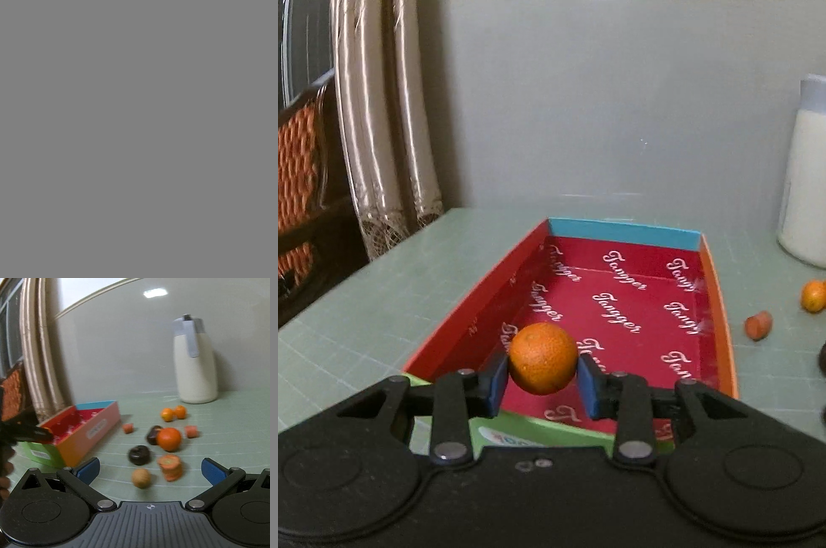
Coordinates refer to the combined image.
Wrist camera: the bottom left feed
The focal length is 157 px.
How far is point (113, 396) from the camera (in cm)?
70.3
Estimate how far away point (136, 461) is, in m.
0.236
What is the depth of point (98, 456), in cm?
28.2
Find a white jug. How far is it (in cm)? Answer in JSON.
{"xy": [195, 360], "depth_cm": 39.1}
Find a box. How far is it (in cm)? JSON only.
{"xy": [101, 421], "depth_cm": 34.8}
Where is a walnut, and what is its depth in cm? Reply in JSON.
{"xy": [141, 477], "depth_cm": 18.6}
